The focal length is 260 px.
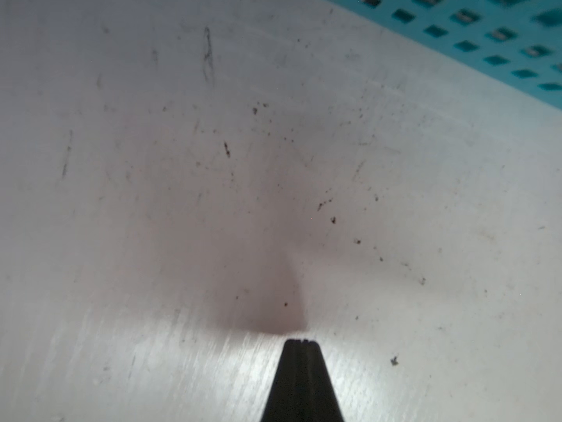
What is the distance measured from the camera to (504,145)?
0.320 feet

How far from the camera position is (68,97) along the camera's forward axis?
0.296 feet

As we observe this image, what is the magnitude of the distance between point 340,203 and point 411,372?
3.00 inches

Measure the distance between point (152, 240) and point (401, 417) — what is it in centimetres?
12.5

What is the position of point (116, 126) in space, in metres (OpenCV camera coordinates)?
(-0.055, -0.027, 0.092)

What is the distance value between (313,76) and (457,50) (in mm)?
50

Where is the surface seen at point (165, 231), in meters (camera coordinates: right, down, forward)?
(-0.041, 0.007, 0.097)

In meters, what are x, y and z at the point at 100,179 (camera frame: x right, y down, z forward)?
(-0.061, -0.010, 0.094)

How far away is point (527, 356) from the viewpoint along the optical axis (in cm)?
11.1

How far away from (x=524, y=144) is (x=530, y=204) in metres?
0.023

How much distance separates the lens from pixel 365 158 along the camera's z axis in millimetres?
97

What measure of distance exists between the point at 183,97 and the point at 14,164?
0.192ft

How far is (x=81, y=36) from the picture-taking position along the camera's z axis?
88 mm

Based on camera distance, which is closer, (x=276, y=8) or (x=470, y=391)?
(x=276, y=8)

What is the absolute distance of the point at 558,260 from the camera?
106mm

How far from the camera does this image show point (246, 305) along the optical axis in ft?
0.335

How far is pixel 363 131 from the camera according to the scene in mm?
95

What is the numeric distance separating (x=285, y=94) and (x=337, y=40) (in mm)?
25

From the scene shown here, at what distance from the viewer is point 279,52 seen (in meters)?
0.090

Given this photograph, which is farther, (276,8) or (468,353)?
(468,353)
